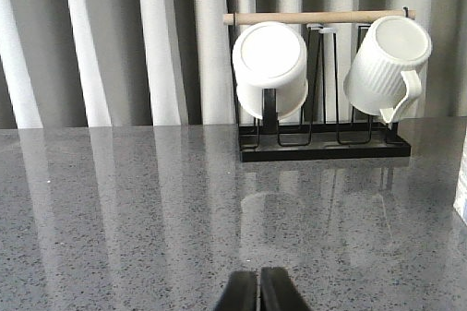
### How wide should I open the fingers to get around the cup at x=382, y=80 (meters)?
Around 0.085 meters.

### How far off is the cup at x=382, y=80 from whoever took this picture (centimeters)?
Around 53.2 centimeters.

